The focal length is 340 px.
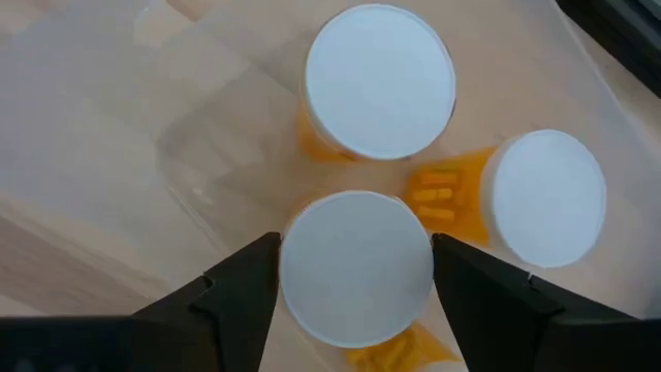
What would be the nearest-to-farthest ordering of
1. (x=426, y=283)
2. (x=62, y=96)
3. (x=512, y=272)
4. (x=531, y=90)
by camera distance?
(x=512, y=272) < (x=426, y=283) < (x=62, y=96) < (x=531, y=90)

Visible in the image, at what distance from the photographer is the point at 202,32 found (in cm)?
15.6

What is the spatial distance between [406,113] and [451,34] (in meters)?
0.108

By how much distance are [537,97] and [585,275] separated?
0.353 ft

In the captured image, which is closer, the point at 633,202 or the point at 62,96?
the point at 62,96

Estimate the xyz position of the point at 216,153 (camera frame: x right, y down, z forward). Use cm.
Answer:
(-5.3, -1.7, 15.7)

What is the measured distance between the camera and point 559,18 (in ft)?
0.629

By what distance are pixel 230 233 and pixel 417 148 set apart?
0.098 m

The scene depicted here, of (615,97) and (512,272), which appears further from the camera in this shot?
(615,97)

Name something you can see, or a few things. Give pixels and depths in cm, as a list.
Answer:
- white-capped bottle [357,268]: 9.7 cm

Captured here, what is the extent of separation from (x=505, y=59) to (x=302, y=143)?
0.124m

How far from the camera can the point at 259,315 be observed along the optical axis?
8.2 centimetres

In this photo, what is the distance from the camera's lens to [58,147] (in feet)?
0.476

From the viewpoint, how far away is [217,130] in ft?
0.514

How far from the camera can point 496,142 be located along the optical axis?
0.183 metres

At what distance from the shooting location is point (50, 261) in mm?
145

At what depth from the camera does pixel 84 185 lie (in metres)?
0.147

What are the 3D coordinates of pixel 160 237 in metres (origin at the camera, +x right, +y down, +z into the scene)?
(-0.077, 0.022, 0.153)
